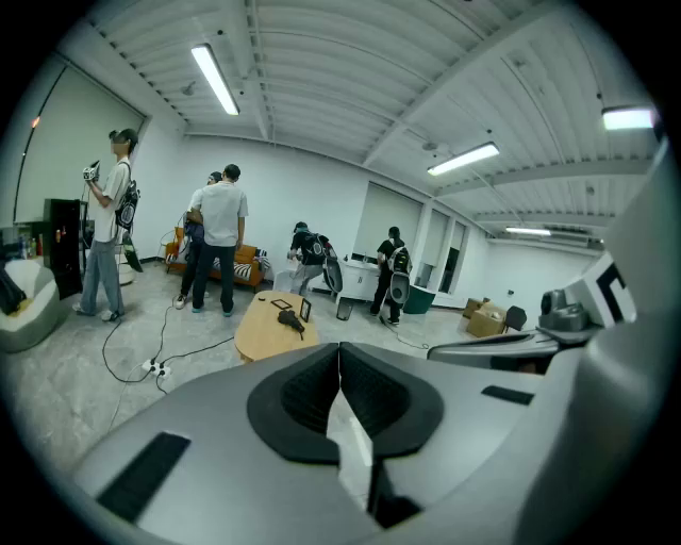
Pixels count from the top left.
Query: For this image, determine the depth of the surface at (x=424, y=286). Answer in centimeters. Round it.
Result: ~425cm
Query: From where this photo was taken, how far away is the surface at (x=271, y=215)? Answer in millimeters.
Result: ~2751mm
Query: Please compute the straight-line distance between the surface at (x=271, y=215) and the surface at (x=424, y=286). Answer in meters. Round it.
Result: ~4.22m
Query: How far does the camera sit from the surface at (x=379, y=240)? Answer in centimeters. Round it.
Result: ~349cm
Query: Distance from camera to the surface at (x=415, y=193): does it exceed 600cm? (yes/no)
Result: no
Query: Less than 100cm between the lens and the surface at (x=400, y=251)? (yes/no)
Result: no
